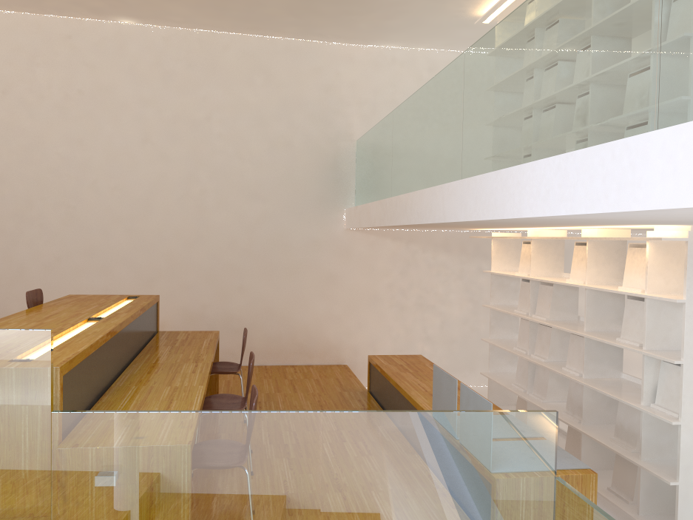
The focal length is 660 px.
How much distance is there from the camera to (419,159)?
15.5ft

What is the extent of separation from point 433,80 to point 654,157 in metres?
2.71

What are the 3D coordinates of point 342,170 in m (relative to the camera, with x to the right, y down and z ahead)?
(-0.04, -1.01, 7.39)

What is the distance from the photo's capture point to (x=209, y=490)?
257cm

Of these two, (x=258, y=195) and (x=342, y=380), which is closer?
(x=342, y=380)

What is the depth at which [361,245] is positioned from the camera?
746 centimetres

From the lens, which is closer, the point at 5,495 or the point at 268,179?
the point at 5,495

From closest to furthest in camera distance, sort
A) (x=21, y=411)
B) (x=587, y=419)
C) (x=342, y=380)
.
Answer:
(x=21, y=411) < (x=587, y=419) < (x=342, y=380)

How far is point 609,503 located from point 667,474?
2.67ft

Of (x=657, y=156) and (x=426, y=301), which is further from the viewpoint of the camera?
(x=426, y=301)

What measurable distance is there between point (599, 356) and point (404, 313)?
10.3 feet

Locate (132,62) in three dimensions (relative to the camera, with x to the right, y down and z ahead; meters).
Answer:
(-2.29, -2.11, 7.00)

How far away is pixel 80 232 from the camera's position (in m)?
6.98

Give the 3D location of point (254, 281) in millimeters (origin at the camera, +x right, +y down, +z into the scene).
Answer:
(-1030, 239, 7287)

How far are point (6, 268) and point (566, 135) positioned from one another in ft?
20.4

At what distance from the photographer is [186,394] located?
3.48 m

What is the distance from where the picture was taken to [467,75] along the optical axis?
373cm

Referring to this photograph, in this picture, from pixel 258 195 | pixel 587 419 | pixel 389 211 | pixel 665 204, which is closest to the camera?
pixel 665 204

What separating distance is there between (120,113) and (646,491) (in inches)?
236

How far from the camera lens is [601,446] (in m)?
4.65

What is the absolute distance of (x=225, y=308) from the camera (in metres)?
7.25

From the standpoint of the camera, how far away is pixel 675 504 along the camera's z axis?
3.58m

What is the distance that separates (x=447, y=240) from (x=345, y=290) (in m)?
1.32
